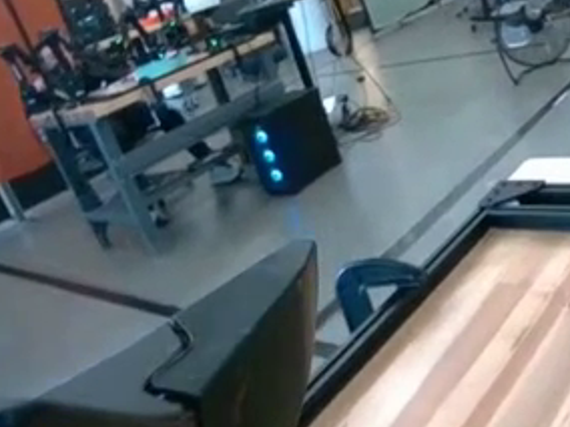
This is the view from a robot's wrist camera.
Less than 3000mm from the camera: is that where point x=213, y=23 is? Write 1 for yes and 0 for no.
0

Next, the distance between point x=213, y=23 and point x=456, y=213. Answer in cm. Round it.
198

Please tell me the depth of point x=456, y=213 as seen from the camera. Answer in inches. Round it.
108

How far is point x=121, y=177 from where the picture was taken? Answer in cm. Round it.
364

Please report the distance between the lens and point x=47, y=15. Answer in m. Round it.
4.19

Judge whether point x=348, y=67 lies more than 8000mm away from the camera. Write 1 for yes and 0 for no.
0

